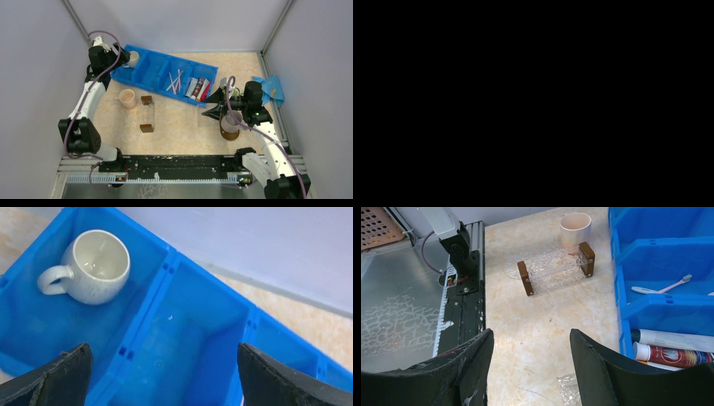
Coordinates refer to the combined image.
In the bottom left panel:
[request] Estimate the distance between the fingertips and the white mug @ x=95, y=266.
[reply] 12in.
